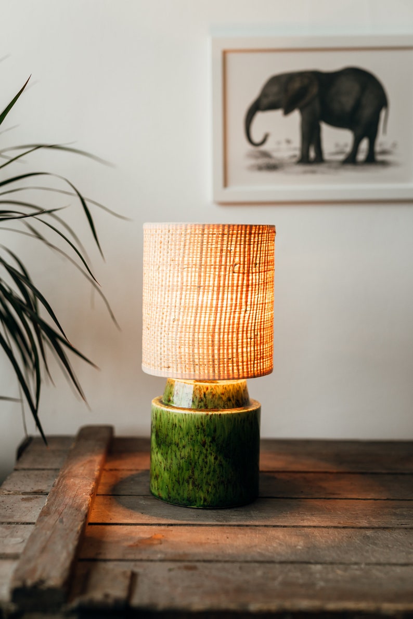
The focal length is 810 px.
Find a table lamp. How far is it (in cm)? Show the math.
Pixel: (206, 357)
Edge pixels: (204, 505), (208, 223)
Size in pixels = √((208 − 204)² + (505 − 223)²) = 282 px
Physical size ≈ 36.5 cm
Distance from the camera = focal length × physical size / size in pixels = 810 × 36.5 / 282 = 104.8 cm
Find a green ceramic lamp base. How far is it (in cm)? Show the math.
Pixel: (205, 444)
Edge pixels: (205, 382), (205, 508)
Size in pixels = 508 − 382 = 126 px
Physical size ≈ 16.4 cm
Distance from the camera = focal length × physical size / size in pixels = 810 × 16.4 / 126 = 105.4 cm
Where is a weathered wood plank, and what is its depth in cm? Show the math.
Pixel: (61, 525)
Edge pixels: (29, 608), (101, 426)
Size in pixels = √((101 − 29)² + (608 − 426)²) = 196 px
Physical size ≈ 23.0 cm
Distance from the camera = focal length × physical size / size in pixels = 810 × 23.0 / 196 = 95.1 cm
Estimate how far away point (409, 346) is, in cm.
134.5
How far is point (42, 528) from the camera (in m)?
0.95
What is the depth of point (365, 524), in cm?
102.1
